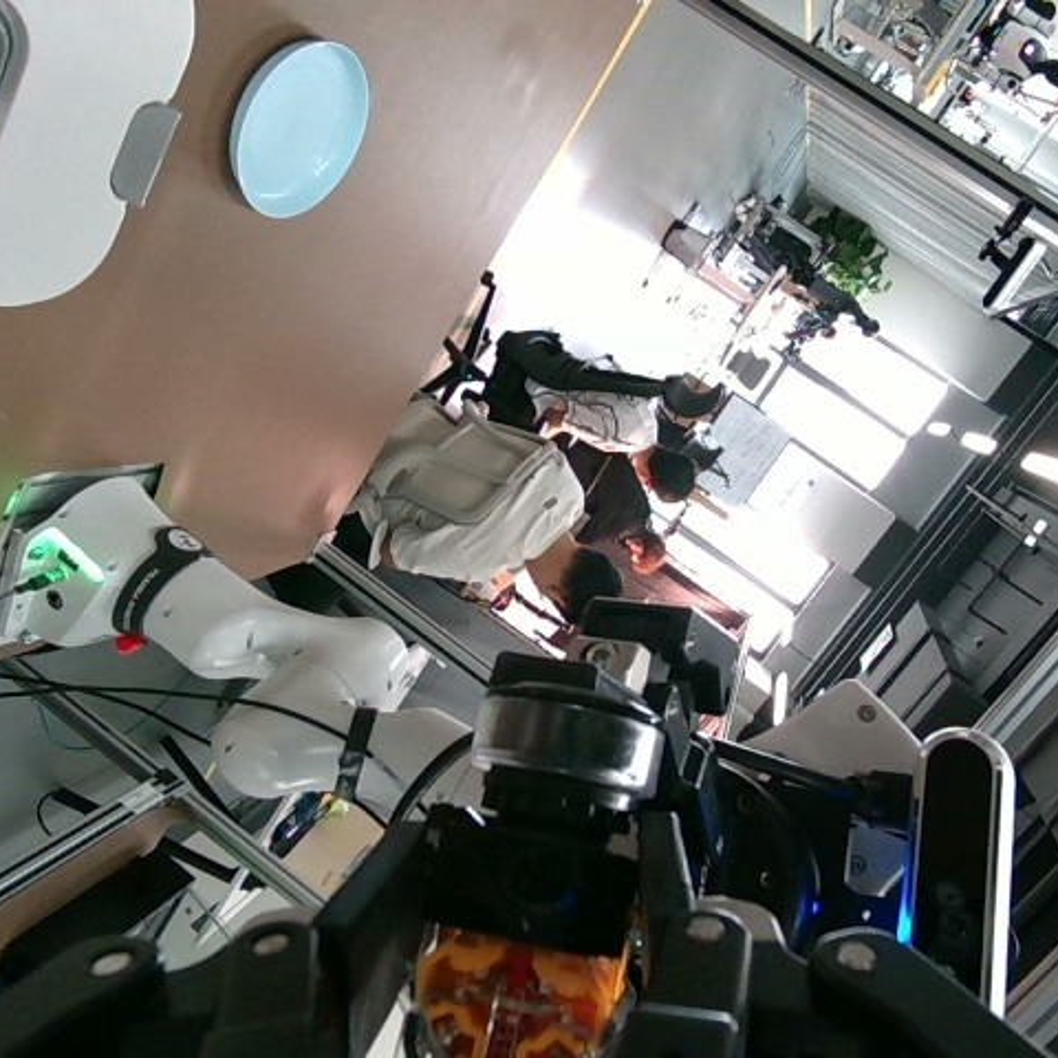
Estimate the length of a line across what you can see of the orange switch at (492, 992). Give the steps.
True size ≈ 3.6 cm
Endpoints: (415, 992), (622, 992)
Size in the image = 622 − 415 = 207 px
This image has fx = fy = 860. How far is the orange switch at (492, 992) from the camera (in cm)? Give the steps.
Depth = focal length × true size ÷ size in the image = 860 × 3.6 ÷ 207 = 15.0 cm
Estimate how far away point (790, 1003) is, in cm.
10.7
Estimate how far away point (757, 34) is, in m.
1.288
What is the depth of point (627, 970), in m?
0.163
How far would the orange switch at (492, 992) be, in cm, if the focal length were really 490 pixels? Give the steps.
Depth = focal length × true size ÷ size in the image = 490 × 3.6 ÷ 207 = 8.5 cm
